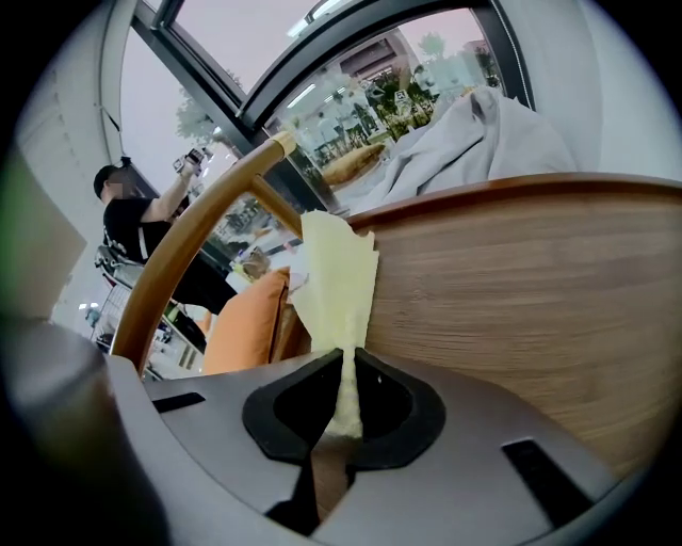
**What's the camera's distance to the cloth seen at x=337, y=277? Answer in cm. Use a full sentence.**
The cloth seen at x=337, y=277 lies at roughly 13.4 cm from the camera.

